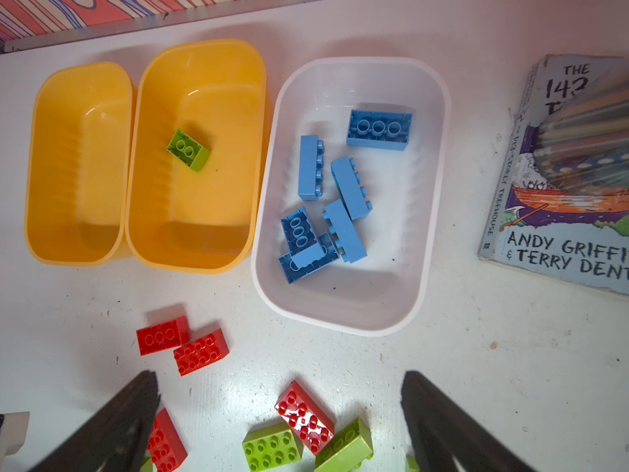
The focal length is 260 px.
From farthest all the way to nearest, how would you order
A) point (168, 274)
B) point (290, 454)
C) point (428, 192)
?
1. point (168, 274)
2. point (290, 454)
3. point (428, 192)

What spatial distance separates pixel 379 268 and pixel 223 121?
0.872ft

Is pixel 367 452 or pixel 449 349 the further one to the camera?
pixel 449 349

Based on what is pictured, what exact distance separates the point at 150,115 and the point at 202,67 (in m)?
0.086

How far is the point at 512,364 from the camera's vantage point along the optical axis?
297 millimetres

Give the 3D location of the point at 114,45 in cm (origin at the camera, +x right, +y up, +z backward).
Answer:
(-32.1, 28.7, -38.0)

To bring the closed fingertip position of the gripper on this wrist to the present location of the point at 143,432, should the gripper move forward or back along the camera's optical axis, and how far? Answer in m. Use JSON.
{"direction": "back", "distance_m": 0.017}

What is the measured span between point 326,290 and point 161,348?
0.225 m

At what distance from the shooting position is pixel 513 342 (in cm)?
29.8

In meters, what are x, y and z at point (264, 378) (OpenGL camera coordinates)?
(-0.064, -0.166, -0.322)

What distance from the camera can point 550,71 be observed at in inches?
11.47

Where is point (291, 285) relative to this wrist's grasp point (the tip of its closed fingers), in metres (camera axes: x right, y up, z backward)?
(-0.015, -0.005, -0.218)

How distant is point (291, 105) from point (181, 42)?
22.8 centimetres

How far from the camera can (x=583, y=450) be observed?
28.7cm

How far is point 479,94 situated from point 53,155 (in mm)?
555

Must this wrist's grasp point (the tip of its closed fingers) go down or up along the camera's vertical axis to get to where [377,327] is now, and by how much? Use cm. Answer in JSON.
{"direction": "down", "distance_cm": 2.8}

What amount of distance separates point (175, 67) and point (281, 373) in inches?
14.85

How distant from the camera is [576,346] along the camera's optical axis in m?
0.293

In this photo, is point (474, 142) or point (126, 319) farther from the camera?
point (126, 319)

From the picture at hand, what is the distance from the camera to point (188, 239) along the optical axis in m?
0.339

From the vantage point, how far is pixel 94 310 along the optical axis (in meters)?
0.354

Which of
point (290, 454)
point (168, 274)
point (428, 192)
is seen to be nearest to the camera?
point (428, 192)

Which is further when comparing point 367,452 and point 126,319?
point 126,319

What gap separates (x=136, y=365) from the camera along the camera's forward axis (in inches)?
13.46

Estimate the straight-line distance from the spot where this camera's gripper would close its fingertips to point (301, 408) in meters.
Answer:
0.238

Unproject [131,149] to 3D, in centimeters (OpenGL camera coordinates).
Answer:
(-21.8, 9.6, -28.6)

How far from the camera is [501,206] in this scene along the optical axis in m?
0.290
